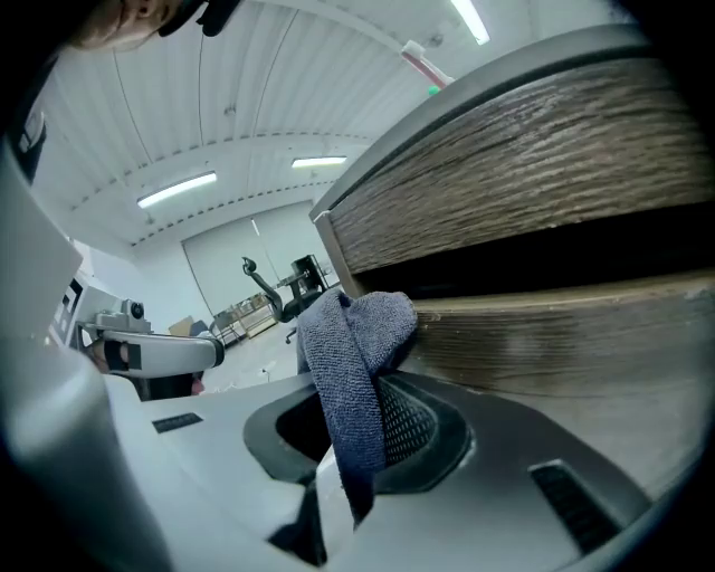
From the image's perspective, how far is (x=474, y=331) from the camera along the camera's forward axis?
0.084 m

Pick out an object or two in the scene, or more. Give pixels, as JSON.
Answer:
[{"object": "dark blue cloth", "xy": [356, 346]}, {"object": "wood-grain cabinet door", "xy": [536, 336]}]

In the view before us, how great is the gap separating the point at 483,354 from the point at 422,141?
12.3cm

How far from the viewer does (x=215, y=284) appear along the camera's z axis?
9.967 ft

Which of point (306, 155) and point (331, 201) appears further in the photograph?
point (306, 155)

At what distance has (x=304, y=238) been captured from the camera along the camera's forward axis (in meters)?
4.222

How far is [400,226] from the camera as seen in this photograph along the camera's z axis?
0.269ft

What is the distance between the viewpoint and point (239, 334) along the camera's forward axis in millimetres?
3077

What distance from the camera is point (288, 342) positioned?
193.2 cm

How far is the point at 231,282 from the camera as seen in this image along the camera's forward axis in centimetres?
323.8

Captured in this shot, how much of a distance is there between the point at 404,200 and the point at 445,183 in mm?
21

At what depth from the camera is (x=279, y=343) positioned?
2.063 m

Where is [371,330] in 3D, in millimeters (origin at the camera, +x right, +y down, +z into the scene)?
(7, 25, 91)

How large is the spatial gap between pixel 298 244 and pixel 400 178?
445.3cm

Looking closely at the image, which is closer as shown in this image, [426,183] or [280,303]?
[426,183]

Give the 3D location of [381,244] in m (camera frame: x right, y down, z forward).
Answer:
(0.013, -0.024, 0.095)

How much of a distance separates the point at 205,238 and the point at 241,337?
2369 millimetres

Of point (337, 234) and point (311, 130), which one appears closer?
point (337, 234)
